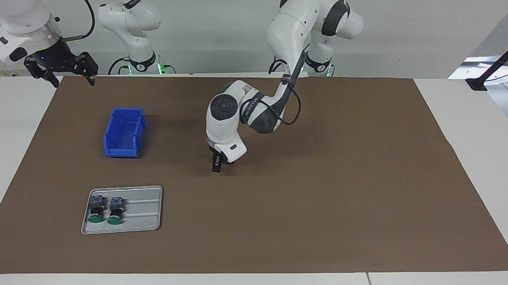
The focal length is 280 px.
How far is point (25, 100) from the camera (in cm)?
113.7
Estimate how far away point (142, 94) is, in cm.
117.3
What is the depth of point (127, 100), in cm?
115.0
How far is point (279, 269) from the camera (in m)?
0.788
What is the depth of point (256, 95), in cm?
73.4
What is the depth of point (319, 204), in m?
0.904
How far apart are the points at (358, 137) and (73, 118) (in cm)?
111.3
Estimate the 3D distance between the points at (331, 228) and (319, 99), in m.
0.543
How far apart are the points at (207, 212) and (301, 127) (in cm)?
49.1
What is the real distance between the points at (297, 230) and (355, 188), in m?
0.258
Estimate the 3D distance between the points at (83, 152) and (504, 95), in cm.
328.6
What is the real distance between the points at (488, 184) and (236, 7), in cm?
143.0
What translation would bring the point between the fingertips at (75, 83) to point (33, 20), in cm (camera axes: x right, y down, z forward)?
4.3, -8.0, -21.6
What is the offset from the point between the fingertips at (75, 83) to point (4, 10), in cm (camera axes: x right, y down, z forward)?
2.2, -8.2, -25.6
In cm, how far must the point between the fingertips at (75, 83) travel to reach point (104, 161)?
34.7
